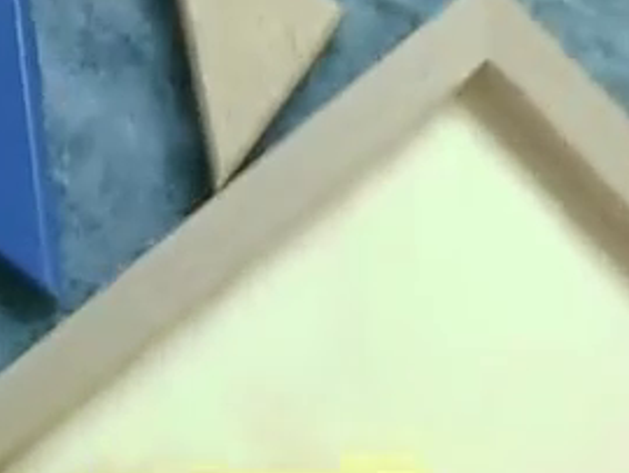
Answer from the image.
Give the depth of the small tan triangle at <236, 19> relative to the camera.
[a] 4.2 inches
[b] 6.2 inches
[b] 6.2 inches
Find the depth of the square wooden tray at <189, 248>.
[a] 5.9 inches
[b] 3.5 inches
[a] 5.9 inches
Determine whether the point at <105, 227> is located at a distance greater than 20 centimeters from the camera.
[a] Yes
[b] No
[b] No
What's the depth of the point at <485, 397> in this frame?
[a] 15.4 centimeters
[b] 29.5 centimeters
[a] 15.4 centimeters
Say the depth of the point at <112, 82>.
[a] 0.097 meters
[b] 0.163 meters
[b] 0.163 meters
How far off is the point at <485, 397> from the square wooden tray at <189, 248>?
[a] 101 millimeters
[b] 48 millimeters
[b] 48 millimeters
